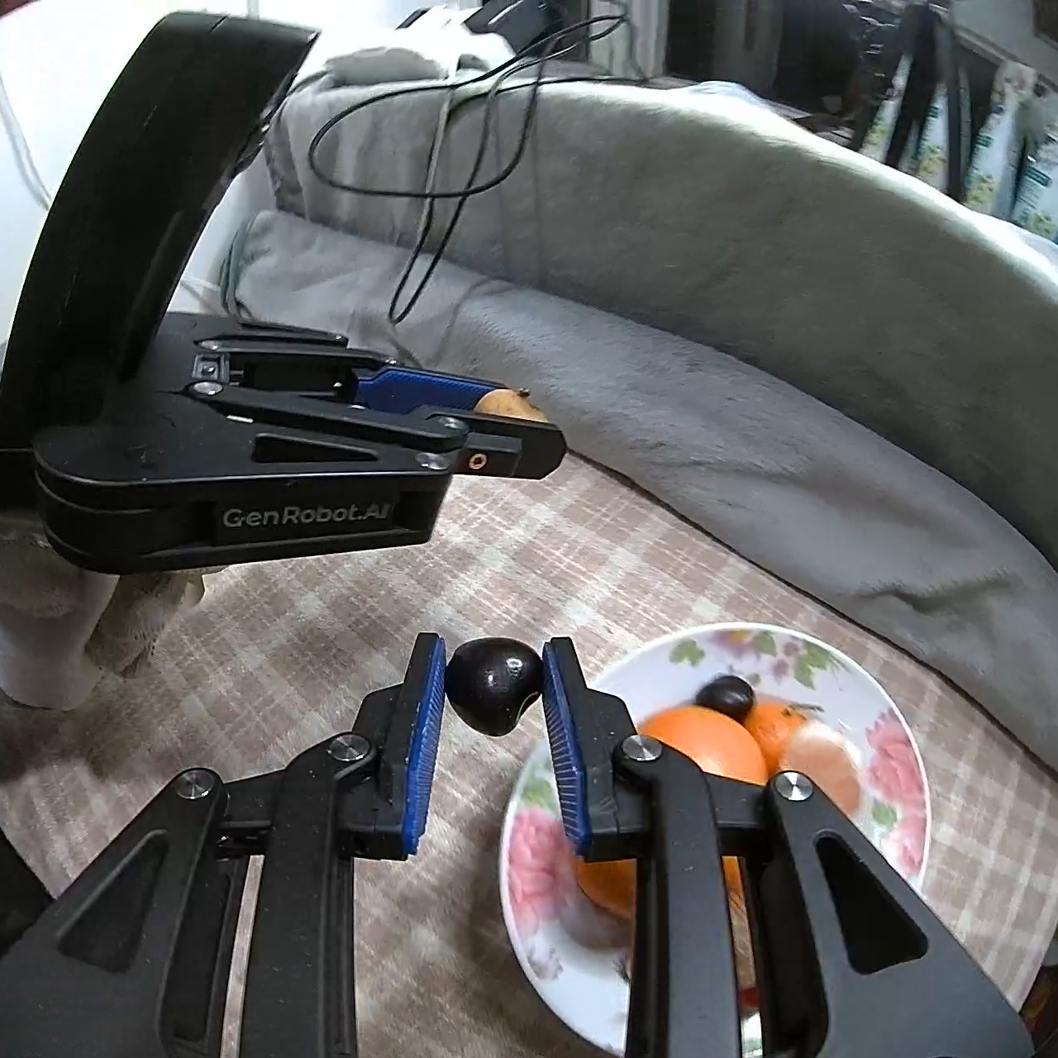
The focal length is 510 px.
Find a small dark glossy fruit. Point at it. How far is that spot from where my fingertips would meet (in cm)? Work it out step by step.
Where the fingertips would meet: at (491, 662), depth ≈ 12.9 cm
Small dark glossy fruit: at (491, 684), depth ≈ 11.6 cm
Ahead = object depth − fingertip depth = 11.6 − 12.9 = -1.3 cm
Right of the fingertips ≈ 0.0 cm
Down from the fingertips ≈ 0.2 cm
Straight-line distance = √(ahead² + right² + down²) = √((-1.3)² + 0.0² + 0.2²) = 1.3 cm
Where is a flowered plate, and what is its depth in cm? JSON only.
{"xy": [889, 712], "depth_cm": 15.4}
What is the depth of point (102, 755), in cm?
17.7
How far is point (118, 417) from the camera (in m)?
0.078
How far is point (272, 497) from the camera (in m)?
0.084
